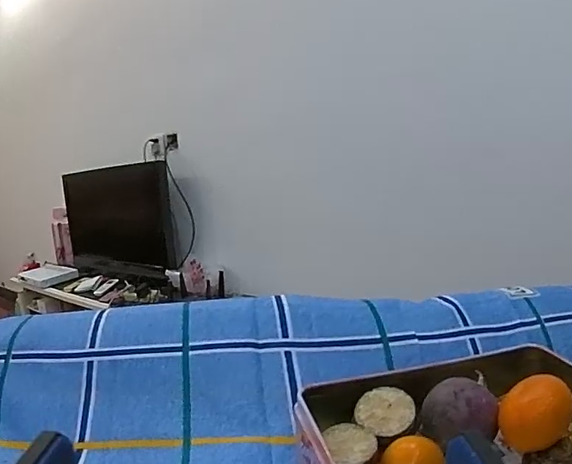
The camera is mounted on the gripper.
Tell me the distance between the camera and the spot at pixel (399,147). (in centimetres) A rough figure will do. Write numbers in words.
Answer: One hundred thirty centimetres
What's the range from the camera to the spot at pixel (147,73) in centimetres? A rough figure will do. Write numbers in words.
Answer: One hundred eighty-five centimetres
Out of the spot at pixel (258,351) and the spot at pixel (4,199), which is closer in?
Answer: The spot at pixel (258,351)
Is the spot at pixel (544,52) more than 60 centimetres from where the picture was taken?
Answer: Yes
Depth estimate for the spot at pixel (200,5), please. (in centimetres) A rough figure will do. Write numbers in words.
Answer: One hundred sixty-three centimetres
What is the distance between the camera and the spot at pixel (303,269) in centimetres? A rough figure will do. Write numbers in words.
Answer: One hundred fifty-five centimetres
how far is it the spot at pixel (258,351) to the spot at pixel (544,52)
(in centimetres) A rough figure will do. Write numbers in words.
Answer: One hundred fifteen centimetres
